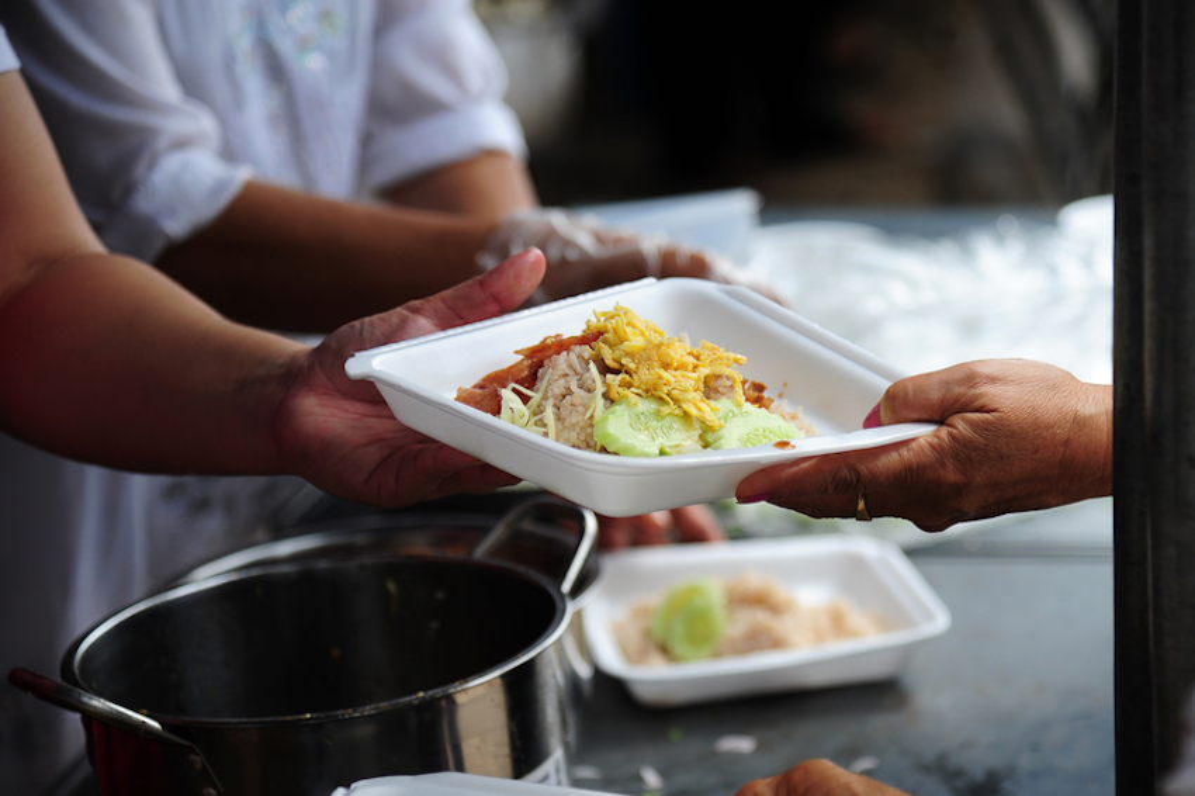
length estimate for the food in tray @ 634,393 ... 12.2cm
Euclidean the cucumber slice @ 644,429–the clear plastic glove @ 601,253 ... 28.8cm
larger camera distance the food in tray @ 634,393 or the clear plastic glove ... the clear plastic glove
